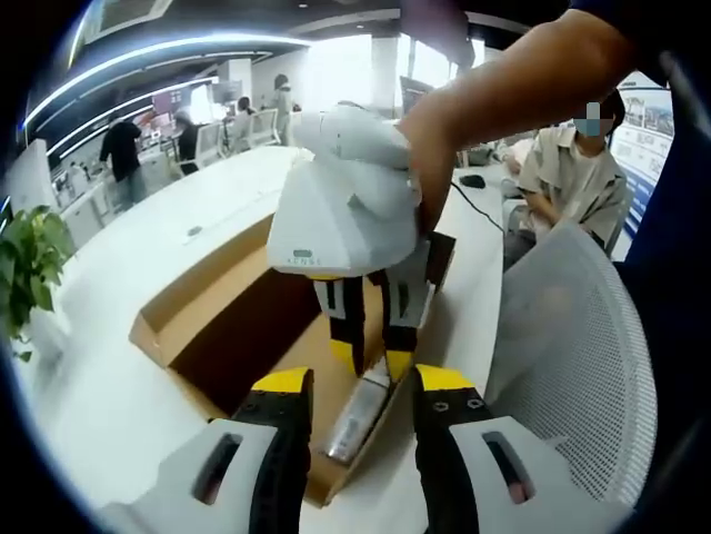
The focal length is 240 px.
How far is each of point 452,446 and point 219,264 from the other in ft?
1.18

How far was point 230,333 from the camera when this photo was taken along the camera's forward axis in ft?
0.61

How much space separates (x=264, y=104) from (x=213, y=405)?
3.83m

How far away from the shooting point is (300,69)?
359.9 centimetres

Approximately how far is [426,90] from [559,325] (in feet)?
3.61

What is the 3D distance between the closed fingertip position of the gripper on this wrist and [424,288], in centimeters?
6.2

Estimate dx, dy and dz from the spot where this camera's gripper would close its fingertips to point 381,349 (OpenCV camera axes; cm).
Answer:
(2.2, 4.4, 12.6)

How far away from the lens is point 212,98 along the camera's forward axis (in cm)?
219.4

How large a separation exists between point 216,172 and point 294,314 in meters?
0.83

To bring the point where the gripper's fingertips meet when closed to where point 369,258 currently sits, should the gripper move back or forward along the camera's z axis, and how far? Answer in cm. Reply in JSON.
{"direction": "back", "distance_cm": 3.0}

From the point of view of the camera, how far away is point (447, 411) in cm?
6.4

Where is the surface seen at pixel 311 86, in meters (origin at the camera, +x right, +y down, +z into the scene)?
(-1.110, -3.764, 3.802)

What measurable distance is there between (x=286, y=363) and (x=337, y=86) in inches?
204.26

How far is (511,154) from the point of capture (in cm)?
138.8

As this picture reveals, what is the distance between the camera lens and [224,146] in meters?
2.93

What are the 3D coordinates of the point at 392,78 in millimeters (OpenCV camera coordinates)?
(556, -3642, 3496)

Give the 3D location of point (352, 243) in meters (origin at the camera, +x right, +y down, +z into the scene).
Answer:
(-0.004, -0.009, 0.091)

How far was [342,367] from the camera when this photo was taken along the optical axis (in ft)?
0.76

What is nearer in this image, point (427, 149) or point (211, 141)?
point (427, 149)

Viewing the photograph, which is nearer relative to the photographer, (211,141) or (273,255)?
(273,255)

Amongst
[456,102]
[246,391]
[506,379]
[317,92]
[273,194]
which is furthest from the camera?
[317,92]

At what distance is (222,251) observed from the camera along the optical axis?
1.025 feet

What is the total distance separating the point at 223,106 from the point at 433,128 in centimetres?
399.6

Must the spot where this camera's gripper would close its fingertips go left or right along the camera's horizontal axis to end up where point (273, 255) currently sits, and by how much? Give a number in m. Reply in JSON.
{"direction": "left", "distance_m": 0.040}

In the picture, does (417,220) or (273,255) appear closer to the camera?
(273,255)

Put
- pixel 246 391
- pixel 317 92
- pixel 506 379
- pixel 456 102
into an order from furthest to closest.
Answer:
1. pixel 317 92
2. pixel 506 379
3. pixel 246 391
4. pixel 456 102

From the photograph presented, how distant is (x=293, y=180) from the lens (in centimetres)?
9.6
